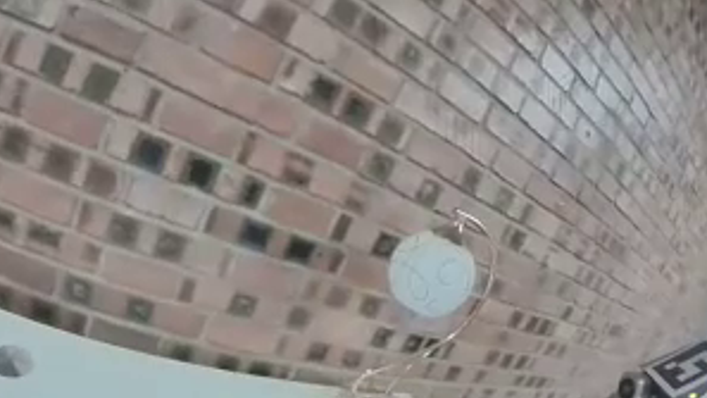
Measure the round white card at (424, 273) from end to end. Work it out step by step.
Real size ≈ 13.8 cm
Endpoints: (390, 257), (470, 294)
Size in pixels = sqrt((470 - 390)^2 + (294 - 257)^2) = 88 px
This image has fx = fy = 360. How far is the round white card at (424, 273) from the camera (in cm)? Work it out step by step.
Depth = focal length * real size / size in pixels = 360 * 13.8 / 88 = 56.5 cm
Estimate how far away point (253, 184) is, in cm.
51.8
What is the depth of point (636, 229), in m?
1.03
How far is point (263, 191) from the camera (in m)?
0.53
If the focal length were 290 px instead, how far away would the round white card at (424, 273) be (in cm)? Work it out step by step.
Depth = focal length * real size / size in pixels = 290 * 13.8 / 88 = 45.5 cm
